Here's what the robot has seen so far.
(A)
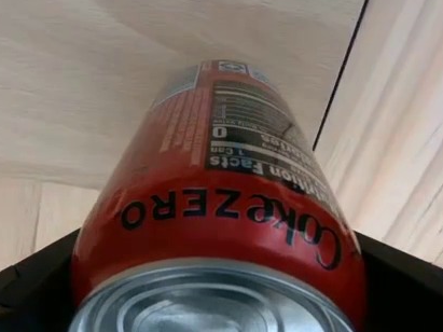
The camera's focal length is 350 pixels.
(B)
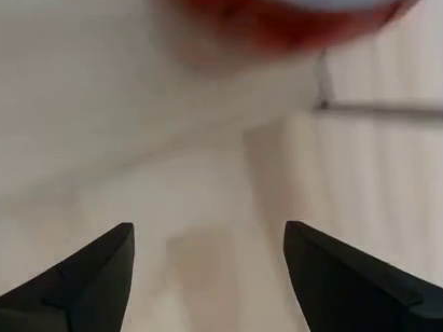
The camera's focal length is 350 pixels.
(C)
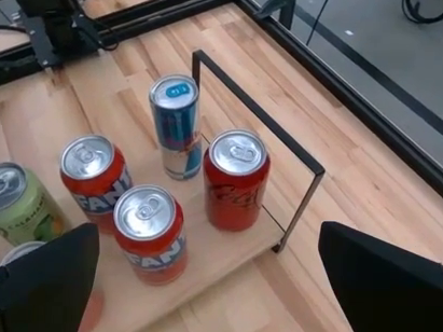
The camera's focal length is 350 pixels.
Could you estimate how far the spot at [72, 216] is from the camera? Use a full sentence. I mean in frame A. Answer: The spot at [72, 216] has a depth from the camera of 23.8 cm.
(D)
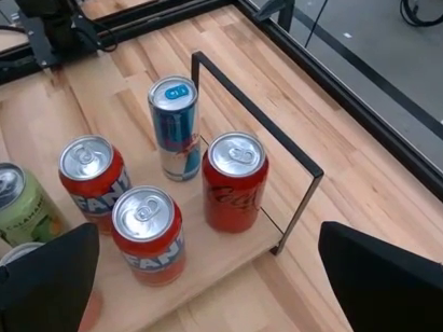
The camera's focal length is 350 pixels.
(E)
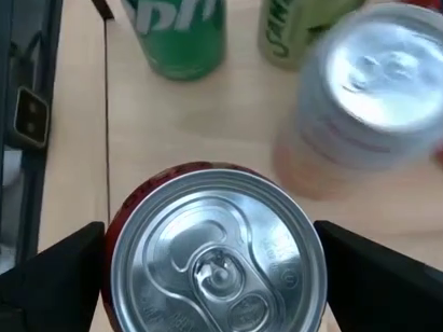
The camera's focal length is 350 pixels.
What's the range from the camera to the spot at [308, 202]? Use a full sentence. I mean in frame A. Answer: From the lens, the spot at [308, 202] is about 7.5 cm away.
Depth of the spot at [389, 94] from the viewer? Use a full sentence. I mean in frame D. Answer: From the lens, the spot at [389, 94] is about 184.7 cm away.
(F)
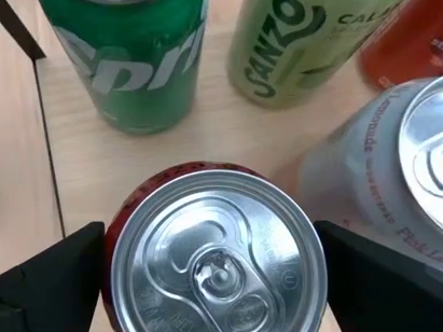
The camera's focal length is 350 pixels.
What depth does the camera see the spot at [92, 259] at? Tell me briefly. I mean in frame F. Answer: The depth at the spot at [92, 259] is 8.7 cm.
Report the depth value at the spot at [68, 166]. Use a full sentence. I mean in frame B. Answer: Along the camera's viewing axis, the spot at [68, 166] is 17.0 cm out.
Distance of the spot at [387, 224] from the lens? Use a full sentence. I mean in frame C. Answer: The spot at [387, 224] appears at a camera distance of 48.8 cm.
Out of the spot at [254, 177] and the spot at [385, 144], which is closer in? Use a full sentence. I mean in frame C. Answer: Comparing the spot at [254, 177] with the spot at [385, 144], the nearer to the camera is the spot at [254, 177].
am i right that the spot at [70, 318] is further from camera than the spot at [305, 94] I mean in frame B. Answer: Nope.
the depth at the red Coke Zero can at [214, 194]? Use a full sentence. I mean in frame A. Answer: The range from the camera to the red Coke Zero can at [214, 194] is 6.8 cm.
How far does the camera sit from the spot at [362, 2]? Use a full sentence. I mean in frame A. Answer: Relative to the camera, the spot at [362, 2] sits at a depth of 17.1 cm.
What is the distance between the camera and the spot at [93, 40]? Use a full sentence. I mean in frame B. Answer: The distance between the lens and the spot at [93, 40] is 16.1 cm.
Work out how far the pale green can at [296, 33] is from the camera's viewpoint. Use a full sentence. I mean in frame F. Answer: The estimated depth of the pale green can at [296, 33] from the camera is 15.7 cm.
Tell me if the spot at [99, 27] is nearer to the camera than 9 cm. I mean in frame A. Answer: Nope.
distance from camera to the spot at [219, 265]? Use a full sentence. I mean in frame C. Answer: Relative to the camera, the spot at [219, 265] sits at a depth of 40.0 cm.
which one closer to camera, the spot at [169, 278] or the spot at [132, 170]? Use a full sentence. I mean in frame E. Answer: Looking at the spot at [169, 278] and the spot at [132, 170], what sits nearer the lens is the spot at [169, 278].
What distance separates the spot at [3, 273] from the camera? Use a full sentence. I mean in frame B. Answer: Along the camera's viewing axis, the spot at [3, 273] is 21.9 cm out.
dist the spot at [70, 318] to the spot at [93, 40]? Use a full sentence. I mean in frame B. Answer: Taking depth into account, the spot at [70, 318] and the spot at [93, 40] are 13.9 cm apart.
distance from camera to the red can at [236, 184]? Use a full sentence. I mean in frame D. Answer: The distance from the camera to the red can at [236, 184] is 33.0 cm.
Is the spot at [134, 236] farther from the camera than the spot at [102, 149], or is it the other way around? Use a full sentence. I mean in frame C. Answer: In terms of distance to the camera, between the spot at [134, 236] and the spot at [102, 149] the larger belongs to the spot at [102, 149].
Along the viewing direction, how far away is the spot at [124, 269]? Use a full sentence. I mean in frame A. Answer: The spot at [124, 269] appears at a camera distance of 6.4 cm.
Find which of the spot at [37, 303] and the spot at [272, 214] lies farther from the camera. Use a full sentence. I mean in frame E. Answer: Depth comparison of the spot at [37, 303] and the spot at [272, 214]: the farther is the spot at [272, 214].
